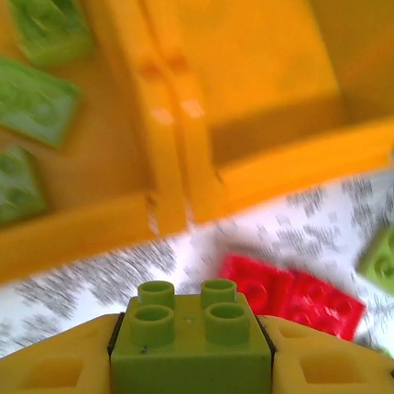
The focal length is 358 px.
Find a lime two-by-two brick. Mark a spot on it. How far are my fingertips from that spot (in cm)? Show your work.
Where the fingertips would meet: at (190, 334), depth ≈ 9.4 cm
Lime two-by-two brick: at (190, 350), depth ≈ 7.3 cm
Ahead = object depth − fingertip depth = 7.3 − 9.4 = -2.1 cm
Right of the fingertips ≈ 0.0 cm
Down from the fingertips ≈ -0.4 cm
Total distance = √(ahead² + right² + down²) = √((-2.1)² + 0.0² + (-0.4)²) = 2.1 cm
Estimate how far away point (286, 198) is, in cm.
19.9
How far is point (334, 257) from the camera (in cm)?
20.0
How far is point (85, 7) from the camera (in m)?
0.17
